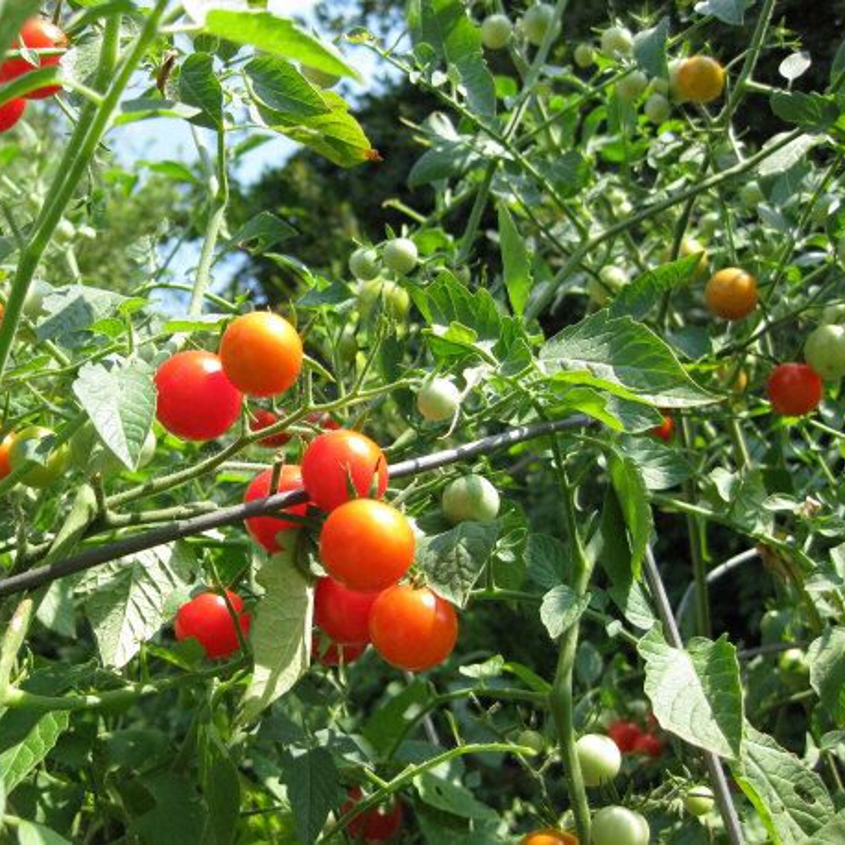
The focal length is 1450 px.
What's the distance from my viewpoint to the cherry tomato at (366, 545)?
=> Around 377 millimetres.
Do you know how wide the bright red cherry tomato at (196, 395) is?
=> Probably around 25 millimetres.
Jaw opening for the cherry tomato at (366, 545)?
=> Roughly 25 millimetres.
